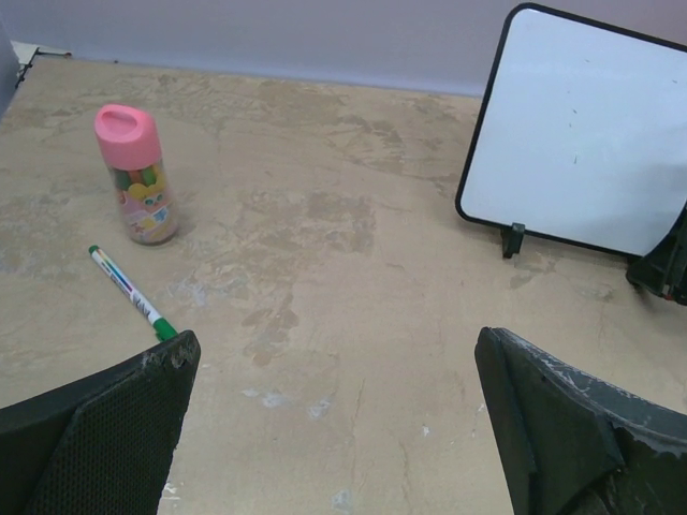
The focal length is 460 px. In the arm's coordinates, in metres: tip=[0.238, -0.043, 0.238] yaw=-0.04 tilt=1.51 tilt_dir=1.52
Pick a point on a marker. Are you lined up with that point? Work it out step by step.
Marker: at (108, 267)
Spot straight below the gripper: (302, 499)
Error right in the picture: about -0.183 m
Error up in the picture: about 0.170 m
Picture right, in the arm's axes = (cos(yaw), sin(yaw)) = (cos(-0.04), sin(-0.04)) = (0.999, -0.040)
Picture up, in the arm's axes = (-sin(yaw), cos(yaw)) = (0.040, 0.999)
Move = error right * picture right + error up * picture up = -0.183 * (0.999, -0.040) + 0.170 * (0.040, 0.999) = (-0.176, 0.177) m
New position = tip + move = (0.238, -0.043) + (-0.176, 0.177) = (0.062, 0.134) m
Length of the move = sqrt((-0.176)^2 + 0.177^2) = 0.250 m
Lined up (within 0.02 m)? 0.250 >= 0.02, so no
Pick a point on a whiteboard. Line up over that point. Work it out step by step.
Whiteboard: at (615, 106)
Spot straight below the gripper: (302, 499)
Error right in the picture: about 0.258 m
Error up in the picture: about 0.319 m
Picture right, in the arm's axes = (cos(yaw), sin(yaw)) = (cos(-0.04), sin(-0.04)) = (0.999, -0.040)
Picture up, in the arm's axes = (-sin(yaw), cos(yaw)) = (0.040, 0.999)
Move = error right * picture right + error up * picture up = 0.258 * (0.999, -0.040) + 0.319 * (0.040, 0.999) = (0.271, 0.308) m
New position = tip + move = (0.238, -0.043) + (0.271, 0.308) = (0.509, 0.265) m
Length of the move = sqrt(0.271^2 + 0.308^2) = 0.410 m
Lined up before moving (within 0.02 m)? 0.410 >= 0.02, so no
